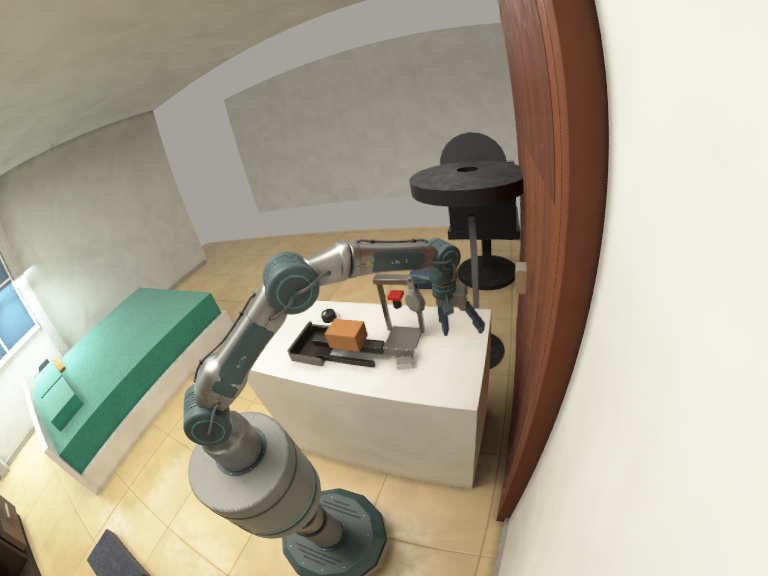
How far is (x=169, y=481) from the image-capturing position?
63.15 inches

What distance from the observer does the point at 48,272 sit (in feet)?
7.832

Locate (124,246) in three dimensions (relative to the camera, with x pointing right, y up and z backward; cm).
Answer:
(-378.8, 60.6, -351.1)

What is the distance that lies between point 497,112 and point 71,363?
22.275 feet

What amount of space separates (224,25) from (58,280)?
11.915 feet

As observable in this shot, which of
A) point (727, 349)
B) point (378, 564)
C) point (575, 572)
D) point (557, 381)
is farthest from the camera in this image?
point (378, 564)

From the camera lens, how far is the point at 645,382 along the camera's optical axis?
223 millimetres

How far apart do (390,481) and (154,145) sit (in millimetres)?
5435

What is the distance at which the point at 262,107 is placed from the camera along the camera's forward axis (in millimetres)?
5486

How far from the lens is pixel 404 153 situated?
206.84 inches

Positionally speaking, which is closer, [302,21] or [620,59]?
[620,59]

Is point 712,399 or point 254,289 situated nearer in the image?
point 712,399

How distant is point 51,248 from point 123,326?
1.647 meters

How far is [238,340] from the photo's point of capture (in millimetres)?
598

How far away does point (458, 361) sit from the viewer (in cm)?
119.0

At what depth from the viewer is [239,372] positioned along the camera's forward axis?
2.025ft

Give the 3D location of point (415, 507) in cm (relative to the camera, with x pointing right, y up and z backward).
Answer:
(16.4, -114.3, -137.1)

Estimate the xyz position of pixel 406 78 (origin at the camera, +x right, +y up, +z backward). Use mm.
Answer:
(372, 3466, -4444)

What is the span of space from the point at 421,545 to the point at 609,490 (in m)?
1.396

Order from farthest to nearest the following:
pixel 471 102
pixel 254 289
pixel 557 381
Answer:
1. pixel 471 102
2. pixel 254 289
3. pixel 557 381

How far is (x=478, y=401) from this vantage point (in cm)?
101.3

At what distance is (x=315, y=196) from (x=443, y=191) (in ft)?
17.982

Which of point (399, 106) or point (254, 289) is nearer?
point (254, 289)
